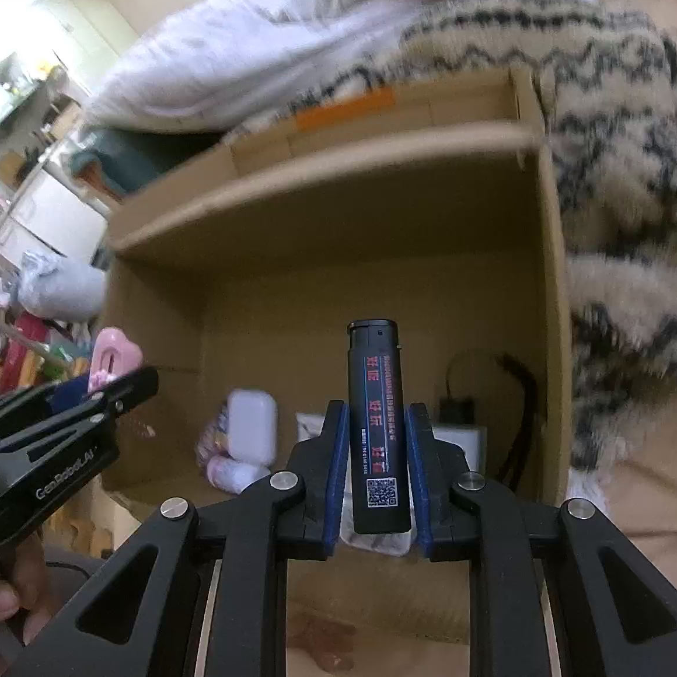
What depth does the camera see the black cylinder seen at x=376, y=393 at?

approximately 11.4 centimeters

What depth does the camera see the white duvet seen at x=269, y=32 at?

approximately 42.0 centimeters

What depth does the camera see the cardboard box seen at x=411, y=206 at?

approximately 16.3 centimeters

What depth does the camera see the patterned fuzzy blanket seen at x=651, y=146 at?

approximately 15.8 centimeters

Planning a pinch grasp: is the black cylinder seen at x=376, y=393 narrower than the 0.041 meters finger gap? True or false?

true

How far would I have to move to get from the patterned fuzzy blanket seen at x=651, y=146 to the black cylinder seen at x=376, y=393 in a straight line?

approximately 22.5 centimeters

